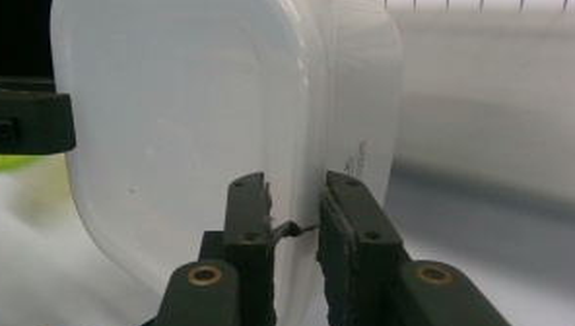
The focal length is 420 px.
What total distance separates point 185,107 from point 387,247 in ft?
0.299

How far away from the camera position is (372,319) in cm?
7.9

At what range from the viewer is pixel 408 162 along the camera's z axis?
260 mm

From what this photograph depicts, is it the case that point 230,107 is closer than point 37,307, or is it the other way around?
point 230,107

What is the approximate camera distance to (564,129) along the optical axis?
0.792ft

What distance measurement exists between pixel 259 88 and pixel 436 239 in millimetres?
168

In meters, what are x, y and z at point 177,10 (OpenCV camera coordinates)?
(-0.033, -0.046, 0.128)

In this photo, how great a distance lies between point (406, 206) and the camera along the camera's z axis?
257mm

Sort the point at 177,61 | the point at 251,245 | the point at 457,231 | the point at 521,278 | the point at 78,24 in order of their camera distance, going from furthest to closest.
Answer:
the point at 457,231 → the point at 521,278 → the point at 78,24 → the point at 177,61 → the point at 251,245

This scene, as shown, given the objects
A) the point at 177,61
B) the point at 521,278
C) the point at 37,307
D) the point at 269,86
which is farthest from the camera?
the point at 37,307

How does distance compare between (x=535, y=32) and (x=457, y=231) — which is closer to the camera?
(x=457, y=231)

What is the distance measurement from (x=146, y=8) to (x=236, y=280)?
0.107 metres

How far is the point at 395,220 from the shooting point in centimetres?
25.3

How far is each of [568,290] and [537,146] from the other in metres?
0.078

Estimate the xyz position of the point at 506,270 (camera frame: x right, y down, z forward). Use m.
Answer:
(0.109, 0.054, 0.216)

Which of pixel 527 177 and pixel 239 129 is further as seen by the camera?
pixel 527 177

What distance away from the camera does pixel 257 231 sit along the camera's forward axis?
78 mm

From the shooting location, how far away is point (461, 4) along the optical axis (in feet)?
1.193

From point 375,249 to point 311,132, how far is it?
3.3 cm

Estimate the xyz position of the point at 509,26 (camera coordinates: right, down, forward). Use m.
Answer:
(0.153, -0.094, 0.308)

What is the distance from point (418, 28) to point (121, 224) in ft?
0.878

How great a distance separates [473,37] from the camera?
312mm

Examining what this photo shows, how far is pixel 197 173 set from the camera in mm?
149
